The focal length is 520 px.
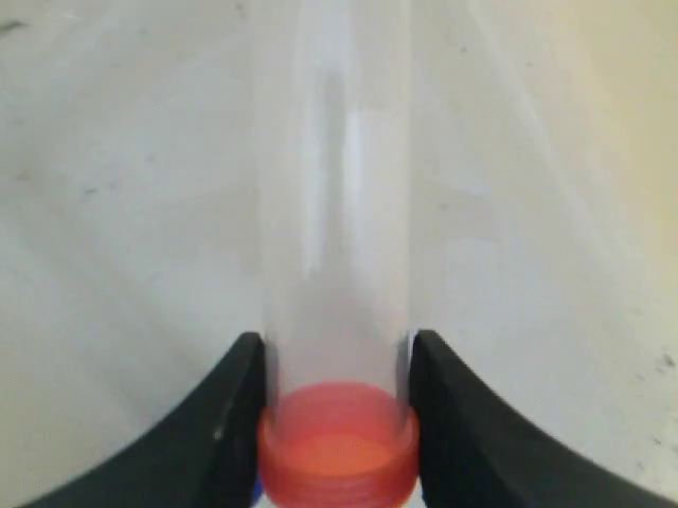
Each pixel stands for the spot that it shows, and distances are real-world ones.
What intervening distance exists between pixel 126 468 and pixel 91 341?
9.2 cm

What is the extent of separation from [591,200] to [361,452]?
0.085 m

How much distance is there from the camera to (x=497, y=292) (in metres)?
0.146

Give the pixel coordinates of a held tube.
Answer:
(334, 212)

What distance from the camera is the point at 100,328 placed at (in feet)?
0.484

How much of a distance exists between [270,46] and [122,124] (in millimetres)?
41

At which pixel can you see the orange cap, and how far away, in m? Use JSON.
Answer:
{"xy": [337, 456], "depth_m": 0.091}

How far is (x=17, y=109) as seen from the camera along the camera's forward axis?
127mm

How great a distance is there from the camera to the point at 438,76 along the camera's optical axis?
126 millimetres

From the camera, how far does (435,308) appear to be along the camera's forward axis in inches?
5.80

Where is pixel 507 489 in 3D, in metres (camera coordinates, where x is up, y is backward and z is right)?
(-0.030, -0.062, 0.020)

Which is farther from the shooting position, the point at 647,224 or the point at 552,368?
the point at 552,368

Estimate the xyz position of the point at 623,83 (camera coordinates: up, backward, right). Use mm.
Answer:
(34, -119, 64)

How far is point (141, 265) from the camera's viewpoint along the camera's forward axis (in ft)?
0.466

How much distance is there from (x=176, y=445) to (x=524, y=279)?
0.104 meters

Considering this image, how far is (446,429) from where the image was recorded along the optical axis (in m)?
0.086

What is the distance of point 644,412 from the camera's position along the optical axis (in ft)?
0.521

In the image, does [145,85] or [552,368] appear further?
[552,368]

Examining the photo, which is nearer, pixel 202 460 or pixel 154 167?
pixel 202 460
